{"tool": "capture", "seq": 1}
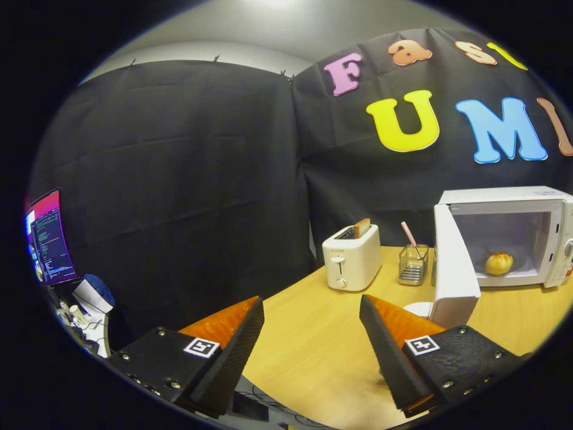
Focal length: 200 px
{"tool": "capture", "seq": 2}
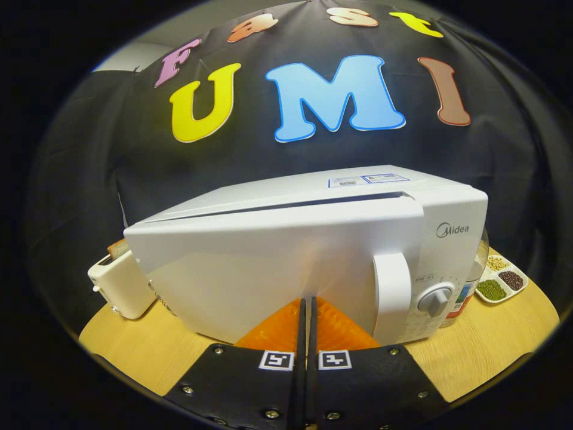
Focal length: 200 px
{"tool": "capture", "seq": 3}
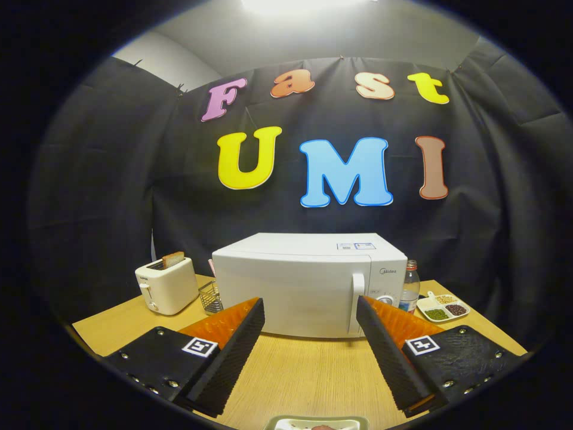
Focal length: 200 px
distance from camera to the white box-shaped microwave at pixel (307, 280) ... 13.2 inches
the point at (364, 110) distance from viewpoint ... 25.9 inches
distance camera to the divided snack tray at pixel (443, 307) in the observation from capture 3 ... 14.3 inches
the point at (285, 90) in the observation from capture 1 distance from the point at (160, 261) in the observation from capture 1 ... 47.6 inches
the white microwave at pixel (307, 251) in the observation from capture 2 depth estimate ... 4.9 inches
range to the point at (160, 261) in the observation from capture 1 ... 25.3 inches
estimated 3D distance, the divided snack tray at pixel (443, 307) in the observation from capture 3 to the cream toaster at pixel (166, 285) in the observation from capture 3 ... 31.8 inches
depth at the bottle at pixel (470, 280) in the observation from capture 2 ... 5.5 inches
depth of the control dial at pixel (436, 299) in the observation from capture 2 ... 4.8 inches
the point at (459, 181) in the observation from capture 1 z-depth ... 19.4 inches
